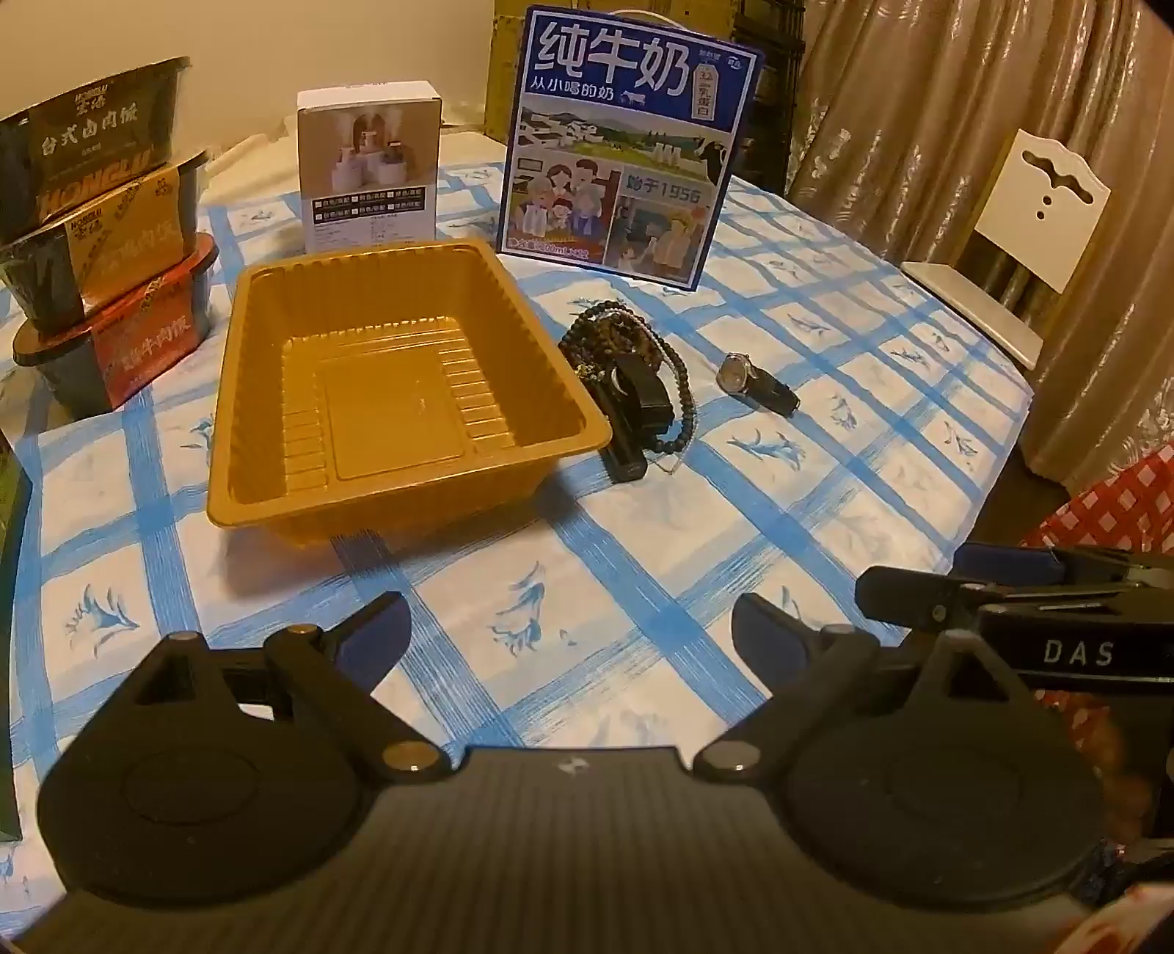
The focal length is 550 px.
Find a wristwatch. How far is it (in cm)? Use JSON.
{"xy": [756, 382], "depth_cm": 42.8}
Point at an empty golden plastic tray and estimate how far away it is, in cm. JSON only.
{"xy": [243, 412], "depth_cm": 27.8}
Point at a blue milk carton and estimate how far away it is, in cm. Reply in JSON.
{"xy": [624, 140], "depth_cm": 46.5}
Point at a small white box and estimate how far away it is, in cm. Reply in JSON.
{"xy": [371, 166], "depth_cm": 42.0}
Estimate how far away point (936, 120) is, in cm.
111.2
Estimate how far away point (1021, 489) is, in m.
1.287
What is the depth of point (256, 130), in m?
0.889
